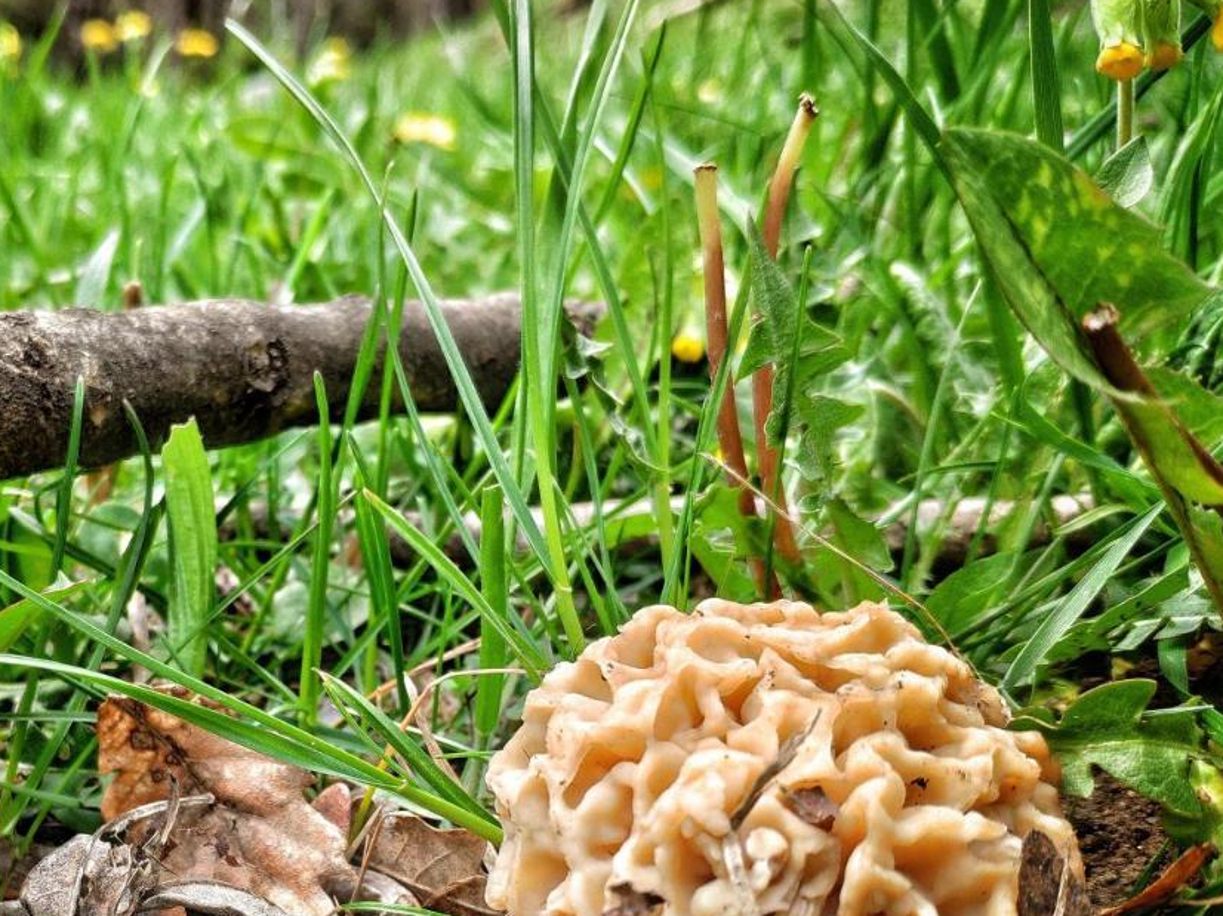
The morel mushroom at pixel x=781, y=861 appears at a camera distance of 28.7 centimetres.
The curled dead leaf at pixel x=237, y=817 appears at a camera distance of 35.6 centimetres.
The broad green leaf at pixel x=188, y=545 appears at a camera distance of 36.8 centimetres.
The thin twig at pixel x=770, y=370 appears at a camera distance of 36.7 centimetres.
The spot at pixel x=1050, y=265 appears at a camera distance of 28.9 centimetres.
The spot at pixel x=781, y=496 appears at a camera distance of 34.8 centimetres.
